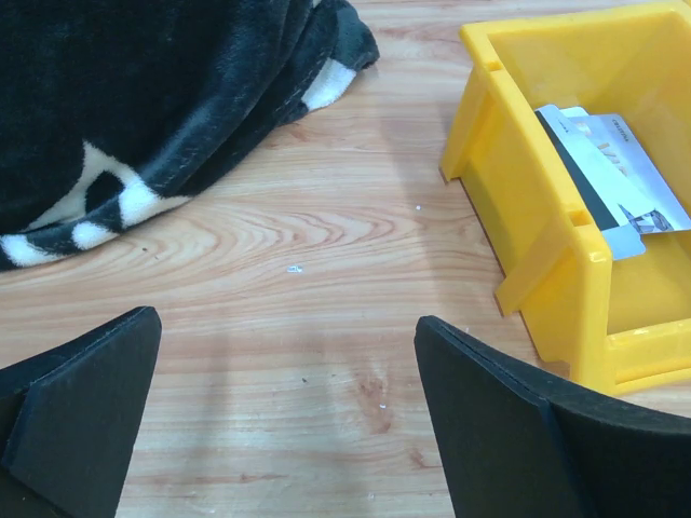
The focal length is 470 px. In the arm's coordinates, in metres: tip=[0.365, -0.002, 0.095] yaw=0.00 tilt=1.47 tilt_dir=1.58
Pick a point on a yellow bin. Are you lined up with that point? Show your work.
Yellow bin: at (628, 317)
Spot straight below the gripper: (292, 401)
Error right in the image ~ 0.166 m
Error up in the image ~ 0.041 m
Image right, in the arm's axes = (cos(yaw), sin(yaw)) = (cos(0.00), sin(0.00)) = (1.000, 0.000)
Image up, in the arm's axes = (-sin(yaw), cos(yaw)) = (0.000, 1.000)
Move = error right * image right + error up * image up = 0.166 * (1.000, 0.000) + 0.041 * (0.000, 1.000) = (0.166, 0.041) m
Target = tip + move = (0.365, -0.002) + (0.166, 0.041) = (0.531, 0.039) m
Length of the move = sqrt(0.166**2 + 0.041**2) = 0.171 m
Lined up (within 0.02 m)? 0.171 >= 0.02, so no
